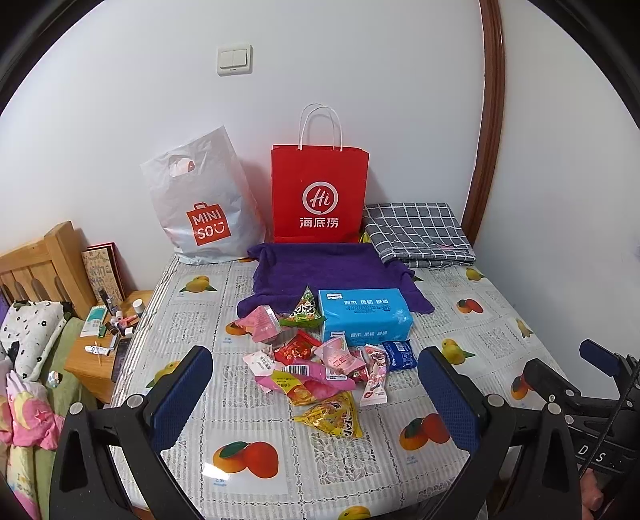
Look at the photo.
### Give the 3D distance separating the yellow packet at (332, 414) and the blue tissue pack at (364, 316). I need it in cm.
17.0 centimeters

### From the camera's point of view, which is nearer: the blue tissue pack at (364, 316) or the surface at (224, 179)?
the blue tissue pack at (364, 316)

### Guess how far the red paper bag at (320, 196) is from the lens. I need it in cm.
56.3 centimeters

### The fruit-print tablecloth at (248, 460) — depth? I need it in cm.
23.8 centimeters

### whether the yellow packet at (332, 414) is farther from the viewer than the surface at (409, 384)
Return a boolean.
false

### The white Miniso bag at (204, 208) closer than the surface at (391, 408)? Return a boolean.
false

